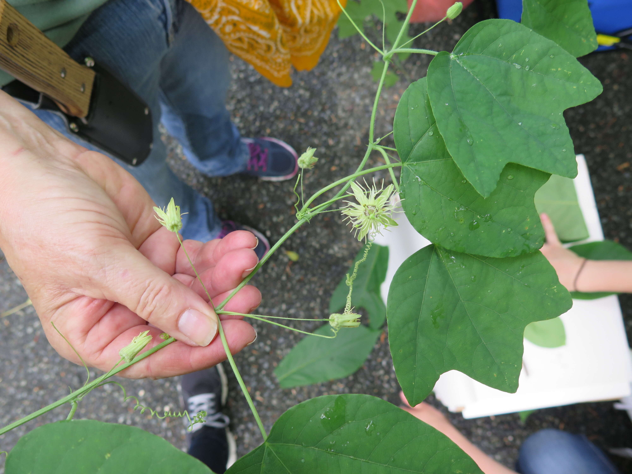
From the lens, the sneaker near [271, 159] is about 123.8 centimeters away.
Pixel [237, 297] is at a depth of 56.2 centimeters.
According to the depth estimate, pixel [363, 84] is 128.3 centimeters from the camera.
